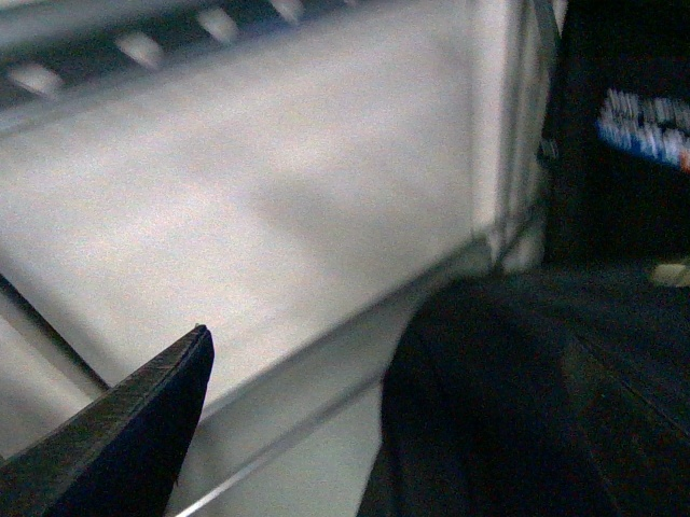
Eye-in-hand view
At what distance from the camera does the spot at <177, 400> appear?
82 mm.
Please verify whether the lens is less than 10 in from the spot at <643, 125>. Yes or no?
No.
